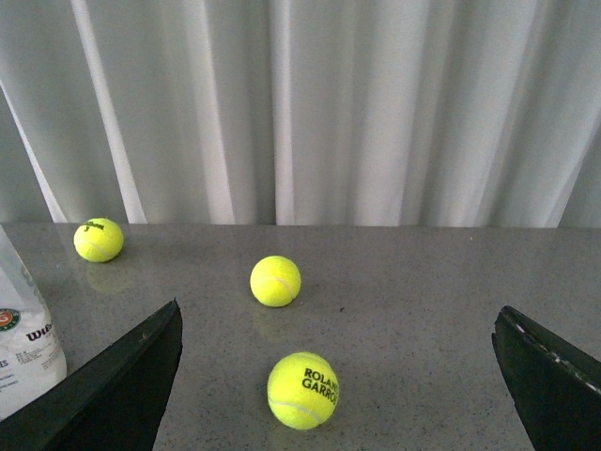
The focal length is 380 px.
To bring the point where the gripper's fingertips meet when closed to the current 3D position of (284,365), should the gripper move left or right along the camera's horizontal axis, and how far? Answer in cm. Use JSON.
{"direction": "left", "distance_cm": 2.4}

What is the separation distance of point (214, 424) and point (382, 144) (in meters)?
0.483

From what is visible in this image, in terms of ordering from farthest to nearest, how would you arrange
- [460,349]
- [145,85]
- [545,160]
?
[545,160] → [145,85] → [460,349]

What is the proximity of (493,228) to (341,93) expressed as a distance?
389 millimetres

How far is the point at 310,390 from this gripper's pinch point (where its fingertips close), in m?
0.261

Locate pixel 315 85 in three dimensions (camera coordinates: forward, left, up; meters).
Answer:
(0.585, -0.024, 0.226)

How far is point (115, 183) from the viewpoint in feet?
2.266

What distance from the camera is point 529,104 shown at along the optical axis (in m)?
0.625

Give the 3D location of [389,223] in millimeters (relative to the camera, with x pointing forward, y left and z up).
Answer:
(715, -169, 13)

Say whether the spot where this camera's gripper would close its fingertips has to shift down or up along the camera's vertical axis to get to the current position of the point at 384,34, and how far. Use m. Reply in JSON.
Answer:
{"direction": "up", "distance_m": 0.311}

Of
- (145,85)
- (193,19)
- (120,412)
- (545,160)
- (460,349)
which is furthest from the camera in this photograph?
(545,160)

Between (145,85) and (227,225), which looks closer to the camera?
(145,85)

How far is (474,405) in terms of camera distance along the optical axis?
1.250 feet

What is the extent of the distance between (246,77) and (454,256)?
44.9 cm

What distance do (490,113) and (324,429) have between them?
53.1 centimetres

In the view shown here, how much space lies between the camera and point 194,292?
1.751ft

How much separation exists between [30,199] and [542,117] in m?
0.948

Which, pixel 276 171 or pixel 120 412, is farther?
pixel 276 171

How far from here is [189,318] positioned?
19.20 inches

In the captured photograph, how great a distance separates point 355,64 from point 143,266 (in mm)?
461

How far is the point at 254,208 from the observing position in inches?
27.83

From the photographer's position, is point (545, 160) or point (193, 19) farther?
point (545, 160)

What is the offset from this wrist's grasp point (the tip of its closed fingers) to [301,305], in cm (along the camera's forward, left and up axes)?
(41.3, 0.7, -8.1)

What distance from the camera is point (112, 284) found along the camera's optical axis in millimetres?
547

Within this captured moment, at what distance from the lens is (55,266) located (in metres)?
0.587

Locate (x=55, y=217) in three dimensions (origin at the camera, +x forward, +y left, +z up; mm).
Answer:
(705, 466, 24)

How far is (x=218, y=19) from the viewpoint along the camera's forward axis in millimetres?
522
